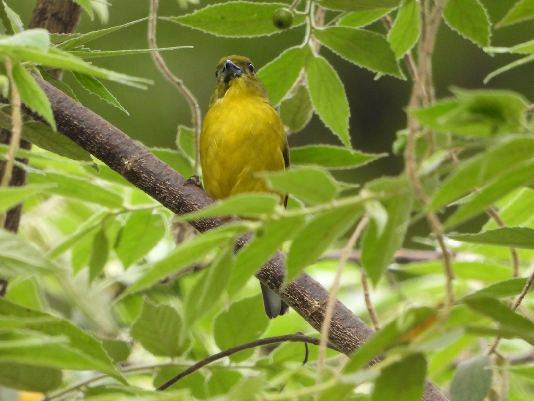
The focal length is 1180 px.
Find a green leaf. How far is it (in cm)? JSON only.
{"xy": [236, 19], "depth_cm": 64.5}
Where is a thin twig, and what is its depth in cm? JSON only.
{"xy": [334, 293], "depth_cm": 51.0}
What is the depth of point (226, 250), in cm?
50.4
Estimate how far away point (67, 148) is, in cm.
63.0
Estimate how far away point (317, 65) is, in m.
0.661
